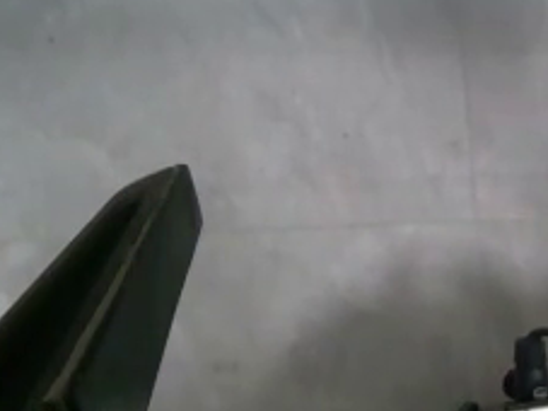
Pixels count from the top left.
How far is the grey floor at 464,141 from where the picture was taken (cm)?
~79.2 cm
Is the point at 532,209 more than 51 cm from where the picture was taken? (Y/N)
Y
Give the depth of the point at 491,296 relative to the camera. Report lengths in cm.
~76.5 cm
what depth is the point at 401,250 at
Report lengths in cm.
~77.4 cm
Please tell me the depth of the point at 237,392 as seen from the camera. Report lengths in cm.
~75.3 cm
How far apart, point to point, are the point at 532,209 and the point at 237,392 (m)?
~0.342 m
